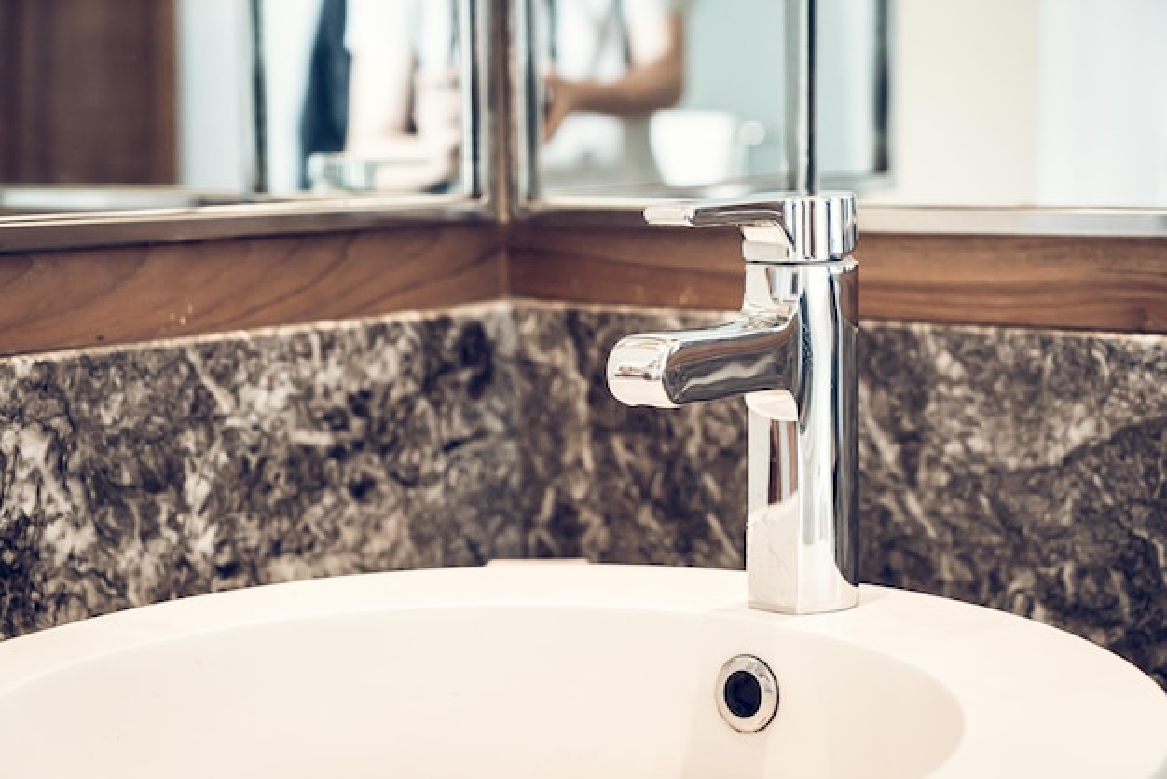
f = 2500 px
Q1. Between the chrome faucet at (x=776, y=390) and point (x=358, y=532), what's the distance? A rough figure will do. Say it as you would aloud.
A1. Three hundred nineteen millimetres.

Q2. What's the as-the-crow-flies distance from the faucet lever handle at (x=776, y=224) to the sink drain hole at (x=746, y=694)? A rough figure will do. Say it as you would aloud.
A2. One hundred ninety-four millimetres.

Q3. What's the spatial distance between point (x=254, y=662) and point (x=127, y=451)? A rough figure will do. Say it as you would aloud.
A3. One hundred sixty-three millimetres.

